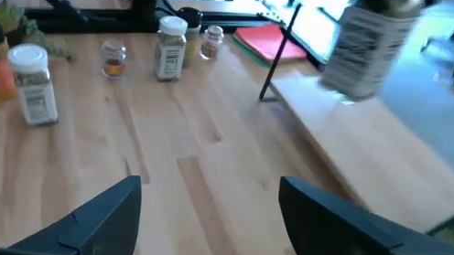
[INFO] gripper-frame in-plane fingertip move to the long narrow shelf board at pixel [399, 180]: Right 28.8 cm; down 14.3 cm.
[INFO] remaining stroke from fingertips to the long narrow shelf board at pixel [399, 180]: 26.7 cm.
